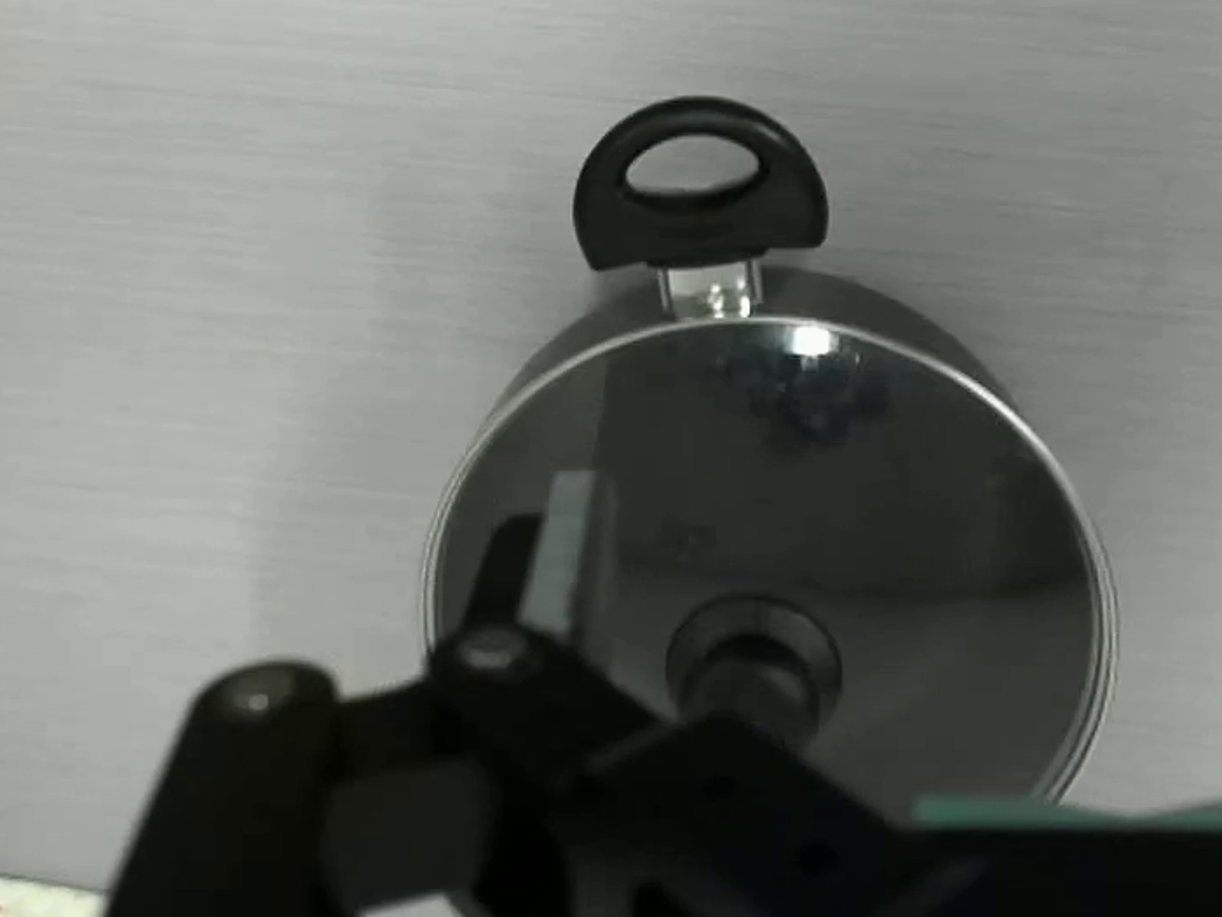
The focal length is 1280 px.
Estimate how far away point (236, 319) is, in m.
0.56
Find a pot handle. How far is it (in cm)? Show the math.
Pixel: (712, 227)
Opposite edges: (574, 196), (814, 166)
Size in the image = √((814 - 574)² + (196 - 166)²) = 242 px
Physical size ≈ 7.8 cm
Distance = focal length × physical size / size in the image = 1280 × 7.8 / 242 = 41.3 cm
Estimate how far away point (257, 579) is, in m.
0.60
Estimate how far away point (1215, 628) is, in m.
0.57
